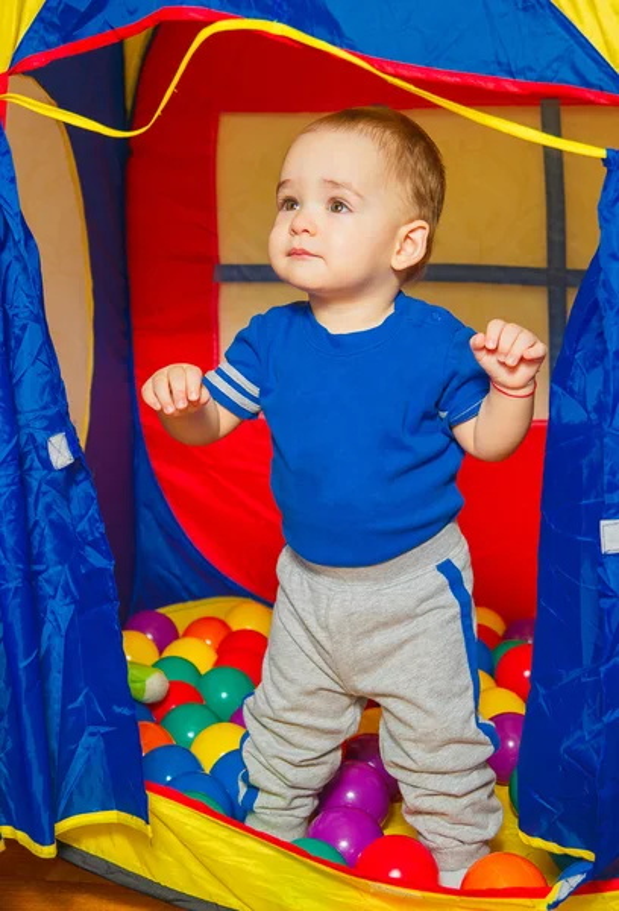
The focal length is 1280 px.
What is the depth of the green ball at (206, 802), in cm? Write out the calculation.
Edges: (184, 791), (226, 813)
Real size ≈ 5.8 cm
Size in the image = sqrt((226 - 184)^2 + (813 - 791)^2) = 47 px
Distance = focal length * real size / size in the image = 1280 * 5.8 / 47 = 158.0 cm
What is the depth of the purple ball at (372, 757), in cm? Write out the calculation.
Edges: (366, 733), (392, 801)
Real size ≈ 10.1 cm
Size in the image = sqrt((392 - 366)^2 + (801 - 733)^2) = 73 px
Distance = focal length * real size / size in the image = 1280 * 10.1 / 73 = 177.1 cm
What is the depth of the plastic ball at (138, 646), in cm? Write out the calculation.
Edges: (123, 648), (157, 648)
Real size ≈ 5.3 cm
Size in the image = 157 - 123 = 34 px
Distance = focal length * real size / size in the image = 1280 * 5.3 / 34 = 199.5 cm
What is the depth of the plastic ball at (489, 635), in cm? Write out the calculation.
Edges: (477, 624), (499, 643)
Real size ≈ 4.6 cm
Size in the image = sqrt((499 - 477)^2 + (643 - 624)^2) = 29 px
Distance = focal length * real size / size in the image = 1280 * 4.6 / 29 = 203.0 cm
